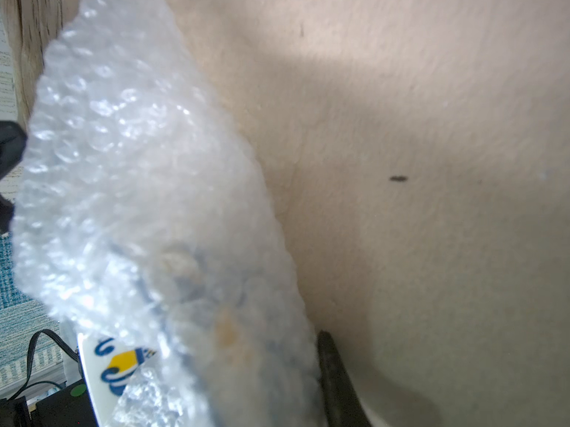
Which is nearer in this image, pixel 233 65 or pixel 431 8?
pixel 431 8

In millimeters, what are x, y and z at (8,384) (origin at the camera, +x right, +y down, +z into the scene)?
(-619, 358, 598)

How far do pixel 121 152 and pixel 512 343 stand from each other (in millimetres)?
111

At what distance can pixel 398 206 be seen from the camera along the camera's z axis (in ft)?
0.234

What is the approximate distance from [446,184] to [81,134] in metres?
0.100

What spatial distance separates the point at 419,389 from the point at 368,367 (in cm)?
1.7

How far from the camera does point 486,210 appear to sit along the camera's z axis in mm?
58

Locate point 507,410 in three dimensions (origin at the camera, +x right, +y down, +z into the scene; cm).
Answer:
(5.8, 4.8, 6.2)

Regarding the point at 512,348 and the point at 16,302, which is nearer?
the point at 512,348

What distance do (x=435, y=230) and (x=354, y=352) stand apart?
0.052m

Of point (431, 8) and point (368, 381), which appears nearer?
point (431, 8)

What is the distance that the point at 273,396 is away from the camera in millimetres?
63

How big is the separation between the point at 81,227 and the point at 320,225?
6.9 cm

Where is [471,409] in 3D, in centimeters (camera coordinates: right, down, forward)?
(5.3, 5.1, 6.8)

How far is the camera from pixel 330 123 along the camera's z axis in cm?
8.0

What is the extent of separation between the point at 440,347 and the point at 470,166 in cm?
4.9

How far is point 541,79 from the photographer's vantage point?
0.160 feet

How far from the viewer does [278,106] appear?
0.090 metres

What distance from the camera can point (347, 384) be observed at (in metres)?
0.069

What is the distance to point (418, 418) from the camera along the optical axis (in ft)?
0.257

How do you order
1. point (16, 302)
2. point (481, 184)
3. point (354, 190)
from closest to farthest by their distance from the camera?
1. point (481, 184)
2. point (354, 190)
3. point (16, 302)

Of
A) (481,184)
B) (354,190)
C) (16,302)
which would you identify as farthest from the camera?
(16,302)

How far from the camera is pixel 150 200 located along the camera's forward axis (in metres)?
0.064
